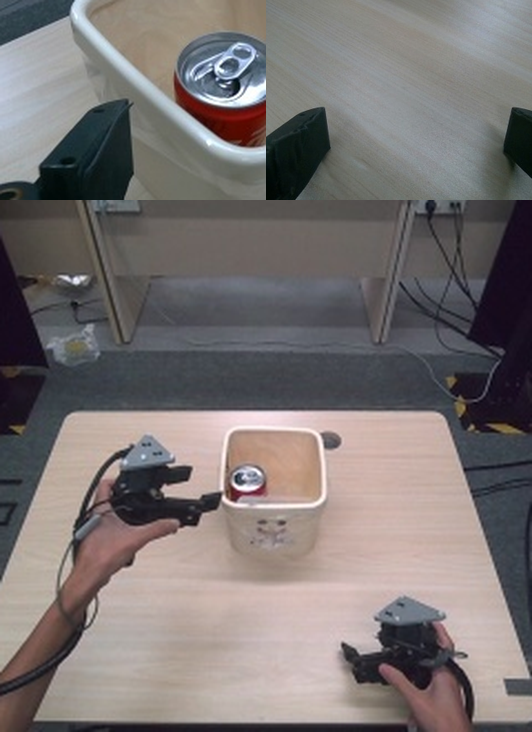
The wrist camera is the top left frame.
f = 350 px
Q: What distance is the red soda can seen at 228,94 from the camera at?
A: 16.2 cm
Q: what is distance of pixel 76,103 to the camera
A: 37.0 cm
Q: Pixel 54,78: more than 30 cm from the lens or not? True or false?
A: true
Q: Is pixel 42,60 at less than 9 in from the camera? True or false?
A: false
